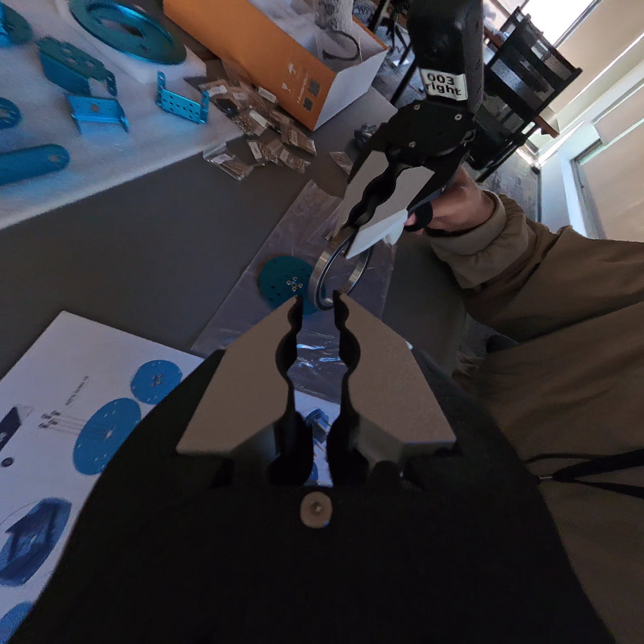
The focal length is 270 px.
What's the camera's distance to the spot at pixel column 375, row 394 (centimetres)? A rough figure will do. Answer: 8 cm
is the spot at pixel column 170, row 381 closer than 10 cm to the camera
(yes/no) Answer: no
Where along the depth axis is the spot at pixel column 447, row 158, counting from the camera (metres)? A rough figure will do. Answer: 0.23 m
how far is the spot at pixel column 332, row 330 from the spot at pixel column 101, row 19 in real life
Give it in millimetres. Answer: 481 mm
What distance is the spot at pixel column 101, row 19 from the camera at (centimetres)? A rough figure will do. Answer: 34 cm
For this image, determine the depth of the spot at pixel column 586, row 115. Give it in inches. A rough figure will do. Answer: 158 in
